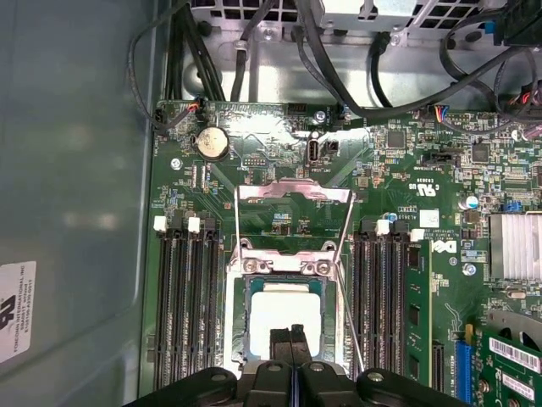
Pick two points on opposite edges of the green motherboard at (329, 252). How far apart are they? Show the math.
Physical size ~ 22.8 cm
Edges: (147, 247), (493, 257)
Size in pixels = sqrt((493 - 147)**2 + (257 - 247)**2) = 346 px
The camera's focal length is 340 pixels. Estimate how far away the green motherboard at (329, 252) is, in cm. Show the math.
Distance from the camera = focal length * physical size / size in pixels = 340 * 22.8 / 346 = 22.4 cm
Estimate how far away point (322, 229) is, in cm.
22.0
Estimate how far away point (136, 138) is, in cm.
20.4
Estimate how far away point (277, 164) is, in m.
0.224
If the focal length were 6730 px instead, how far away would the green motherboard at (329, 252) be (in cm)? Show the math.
Distance from the camera = focal length * physical size / size in pixels = 6730 * 22.8 / 346 = 443.5 cm
